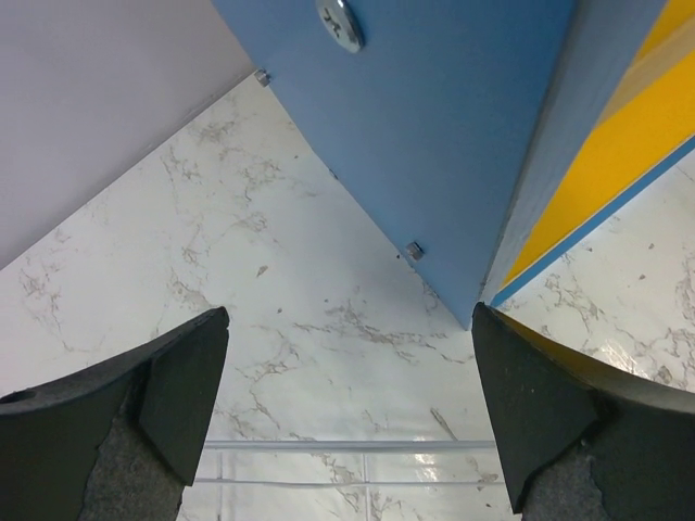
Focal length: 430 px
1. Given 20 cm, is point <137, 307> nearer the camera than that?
No
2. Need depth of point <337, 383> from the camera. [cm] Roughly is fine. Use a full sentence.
From the look of it, point <337, 383> is 32 cm from the camera.
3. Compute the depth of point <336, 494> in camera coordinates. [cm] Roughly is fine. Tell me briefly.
The camera's distance to point <336, 494> comes out to 30 cm.
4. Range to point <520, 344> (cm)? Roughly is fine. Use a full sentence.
Relative to the camera, point <520, 344> sits at a depth of 10 cm.
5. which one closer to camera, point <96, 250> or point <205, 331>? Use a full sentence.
Of point <96, 250> and point <205, 331>, nearest the camera position is point <205, 331>.
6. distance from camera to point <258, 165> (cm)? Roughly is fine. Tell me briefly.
In camera coordinates, point <258, 165> has a depth of 38 cm.
